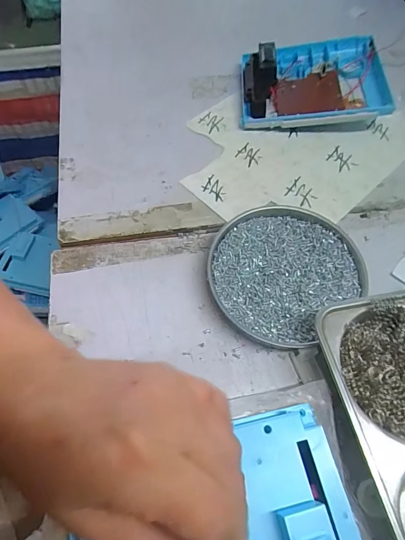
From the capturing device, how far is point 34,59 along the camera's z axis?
0.91 metres

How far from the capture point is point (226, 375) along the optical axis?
11.39 inches

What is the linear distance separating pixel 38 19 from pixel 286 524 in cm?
214.9

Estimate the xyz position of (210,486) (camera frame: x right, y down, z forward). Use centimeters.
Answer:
(0.3, 8.6, 13.7)

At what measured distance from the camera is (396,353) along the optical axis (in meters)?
0.26

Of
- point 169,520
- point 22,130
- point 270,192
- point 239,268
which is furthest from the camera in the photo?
point 22,130

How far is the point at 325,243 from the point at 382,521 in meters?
0.22

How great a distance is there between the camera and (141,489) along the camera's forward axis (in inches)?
4.88

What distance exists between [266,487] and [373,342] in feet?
0.44

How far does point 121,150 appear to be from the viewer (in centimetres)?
39.7

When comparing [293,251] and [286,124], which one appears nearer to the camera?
[293,251]

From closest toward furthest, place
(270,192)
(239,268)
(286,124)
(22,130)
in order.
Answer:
(239,268)
(270,192)
(286,124)
(22,130)

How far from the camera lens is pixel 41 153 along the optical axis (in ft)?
3.82

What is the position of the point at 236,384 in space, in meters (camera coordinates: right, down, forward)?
(0.028, 0.094, 0.285)

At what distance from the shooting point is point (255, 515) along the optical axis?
0.635ft

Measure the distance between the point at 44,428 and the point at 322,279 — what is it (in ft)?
0.84

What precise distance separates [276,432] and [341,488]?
1.87 inches

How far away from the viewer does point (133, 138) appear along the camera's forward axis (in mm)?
407

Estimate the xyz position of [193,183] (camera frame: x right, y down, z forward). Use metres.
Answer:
(-0.009, -0.093, 0.374)

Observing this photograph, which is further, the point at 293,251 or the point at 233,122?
the point at 233,122

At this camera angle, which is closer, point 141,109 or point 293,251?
point 293,251

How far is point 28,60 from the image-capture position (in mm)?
913

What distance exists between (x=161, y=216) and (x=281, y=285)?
137 mm
